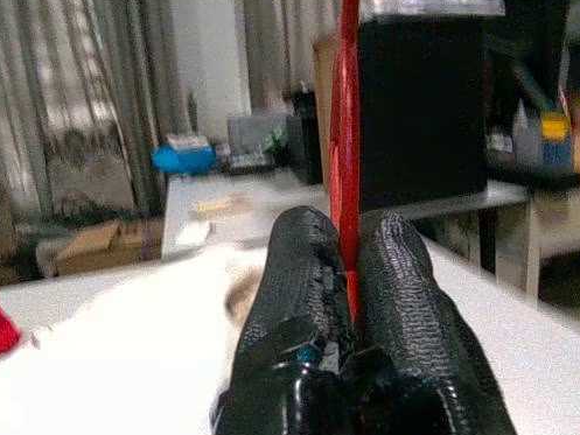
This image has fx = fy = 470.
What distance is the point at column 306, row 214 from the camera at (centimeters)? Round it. 9 centimeters from the camera.
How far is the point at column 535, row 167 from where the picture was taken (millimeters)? 925 millimeters, roughly.
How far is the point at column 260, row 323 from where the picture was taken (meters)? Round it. Around 0.07 meters.
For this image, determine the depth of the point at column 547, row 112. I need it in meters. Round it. 1.01 meters or so.
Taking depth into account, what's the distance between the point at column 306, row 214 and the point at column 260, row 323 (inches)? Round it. Approximately 1 inch.
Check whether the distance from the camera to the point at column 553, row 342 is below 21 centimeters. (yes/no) No
